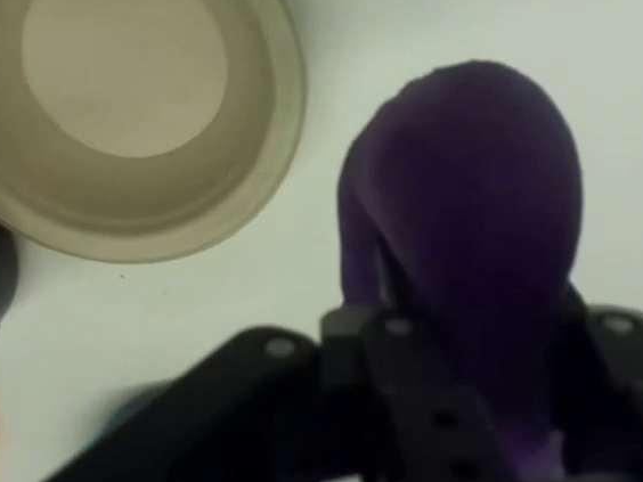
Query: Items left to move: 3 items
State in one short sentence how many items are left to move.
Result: There are 3 items left to move.
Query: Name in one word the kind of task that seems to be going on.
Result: Pick-and-place
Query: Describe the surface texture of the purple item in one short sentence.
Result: It looks soft and fuzzy, like fabric.
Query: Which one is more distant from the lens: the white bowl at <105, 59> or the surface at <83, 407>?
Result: The farther one is the surface at <83, 407>.
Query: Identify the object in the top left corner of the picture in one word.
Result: Bowl
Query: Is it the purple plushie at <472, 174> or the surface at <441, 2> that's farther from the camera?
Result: Farther: the surface at <441, 2>
